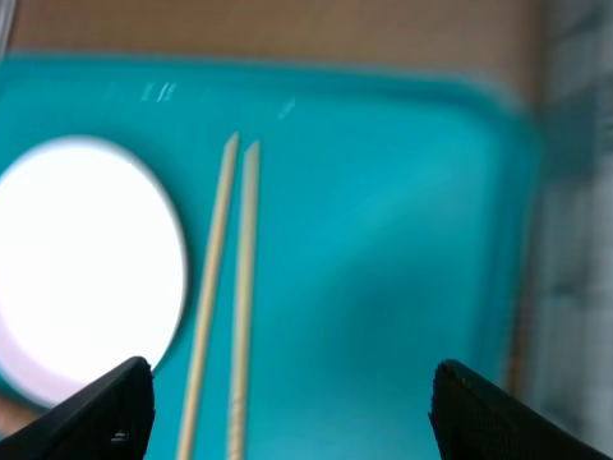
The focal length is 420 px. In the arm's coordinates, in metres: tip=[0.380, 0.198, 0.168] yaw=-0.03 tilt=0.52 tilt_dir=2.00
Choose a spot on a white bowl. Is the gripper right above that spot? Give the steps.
White bowl: at (78, 266)
Going straight down, the gripper lands at: (359, 291)
Offset right in the picture ≈ -0.210 m
Offset up in the picture ≈ 0.011 m
Picture right, in the arm's axes = (cos(yaw), sin(yaw)) = (cos(-0.03), sin(-0.03)) = (1.000, -0.030)
Picture up, in the arm's axes = (-sin(yaw), cos(yaw)) = (0.030, 1.000)
Move = offset right × picture right + offset up × picture up = -0.210 × (1.000, -0.030) + 0.011 × (0.030, 1.000) = (-0.210, 0.017) m
New position = tip + move = (0.380, 0.198) + (-0.210, 0.017) = (0.170, 0.215) m
Distance to move = √((-0.210)² + 0.017²) = 0.211 m
Lined up (within 0.02 m)? 0.211 ≥ 0.02, so no
